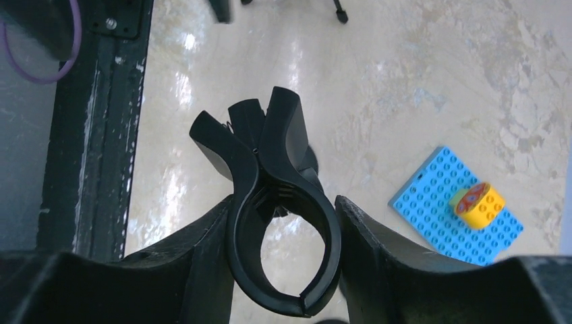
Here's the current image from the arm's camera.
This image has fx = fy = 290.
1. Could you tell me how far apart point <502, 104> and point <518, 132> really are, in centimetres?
Somewhere around 5.6 cm.
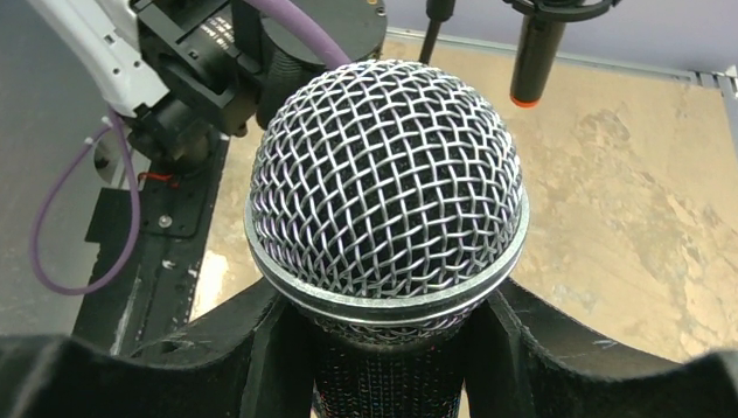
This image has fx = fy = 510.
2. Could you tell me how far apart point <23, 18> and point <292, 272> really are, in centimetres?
Somewhere around 78.3 cm.
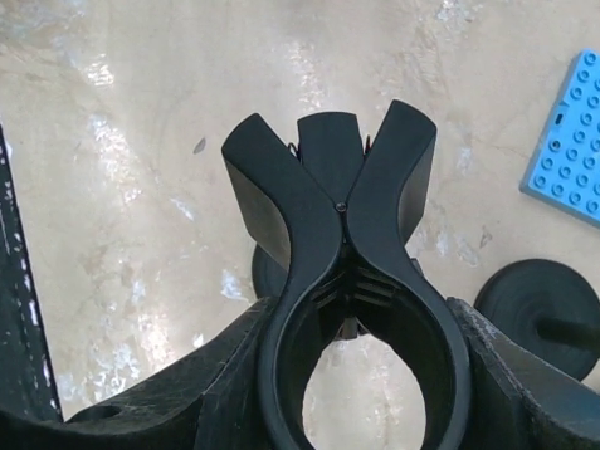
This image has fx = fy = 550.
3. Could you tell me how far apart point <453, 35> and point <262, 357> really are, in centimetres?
Somewhere around 40.9 cm.
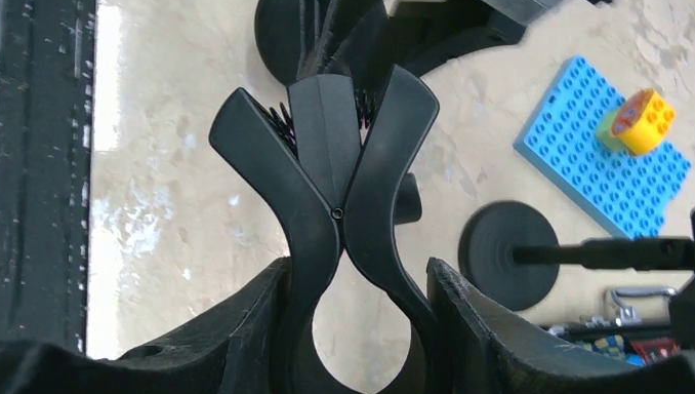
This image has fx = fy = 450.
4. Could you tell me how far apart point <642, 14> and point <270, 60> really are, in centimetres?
Somewhere around 45.9 cm.
